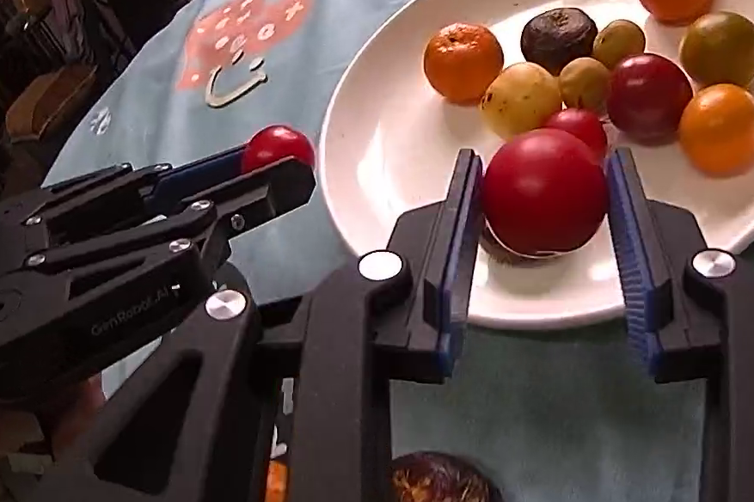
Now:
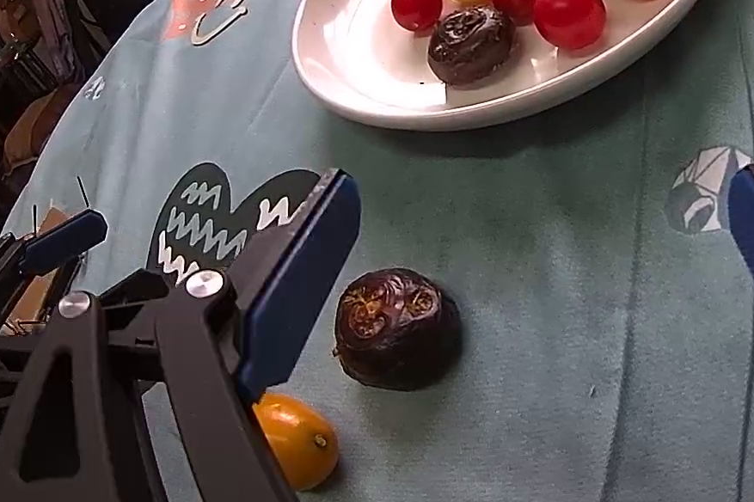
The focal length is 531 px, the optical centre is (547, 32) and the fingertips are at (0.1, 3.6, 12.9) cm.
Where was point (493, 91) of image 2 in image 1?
[547, 276]
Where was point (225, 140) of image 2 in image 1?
[243, 239]
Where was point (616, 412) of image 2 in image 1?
out of view
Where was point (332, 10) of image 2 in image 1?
[361, 118]
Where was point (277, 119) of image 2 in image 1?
[299, 231]
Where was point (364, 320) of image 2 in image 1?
out of view
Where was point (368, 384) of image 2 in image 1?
out of view
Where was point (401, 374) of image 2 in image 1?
out of view
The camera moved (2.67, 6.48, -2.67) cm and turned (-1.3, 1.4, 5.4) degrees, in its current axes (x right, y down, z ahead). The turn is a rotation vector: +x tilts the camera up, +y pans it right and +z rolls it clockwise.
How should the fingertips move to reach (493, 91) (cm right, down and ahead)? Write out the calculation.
Match in image 1: (547, 276)
Lens distortion: too large to triangulate
Estimated depth: about 23.2 cm
Right of the camera = (x - centre x) * depth / focal length = (493 - 547) * 23.2 / 531 = -2.4 cm
Down from the camera = (y - centre y) * depth / focal length = (91 - 32) * 23.2 / 531 = 2.6 cm
Offset = (right, down, depth) - fingertips = (-2.4, 2.6, 23.2) - (0.1, 3.6, 12.9) = (-2.5, -1.0, 10.3) cm
If I closed now, would that point be between the fingertips? no
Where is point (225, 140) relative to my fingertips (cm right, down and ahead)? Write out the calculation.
Match in image 1: (243, 239)
Lens distortion: too large to triangulate
Estimated depth: about 28.0 cm
Right of the camera: about -20.0 cm
Down from the camera: about 6.7 cm
Offset = (right, down, depth) - fingertips = (-20.0, 6.7, 28.0) - (0.1, 3.6, 12.9) = (-20.1, 3.1, 15.1) cm
If I closed now, would that point be between the fingertips? no
